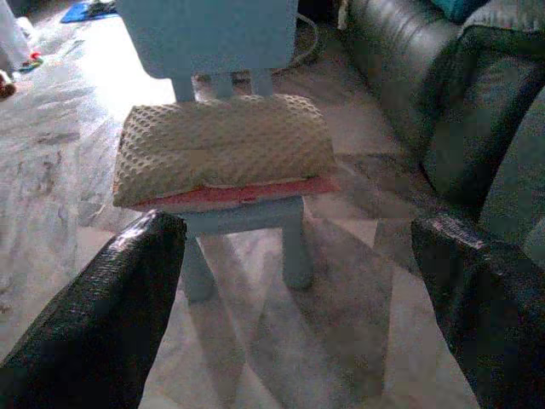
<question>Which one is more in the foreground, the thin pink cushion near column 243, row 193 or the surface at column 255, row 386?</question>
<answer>The thin pink cushion near column 243, row 193, I think.</answer>
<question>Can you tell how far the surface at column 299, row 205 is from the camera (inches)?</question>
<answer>Approximately 27.7 in.</answer>
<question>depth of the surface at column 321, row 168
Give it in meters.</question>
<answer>0.635 m, roughly.</answer>
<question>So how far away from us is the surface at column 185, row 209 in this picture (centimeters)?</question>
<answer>Close to 67.8 cm.</answer>
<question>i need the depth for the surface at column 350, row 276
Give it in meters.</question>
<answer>I'd say 0.923 m.</answer>
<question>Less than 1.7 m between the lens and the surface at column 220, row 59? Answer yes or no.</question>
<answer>Yes.</answer>
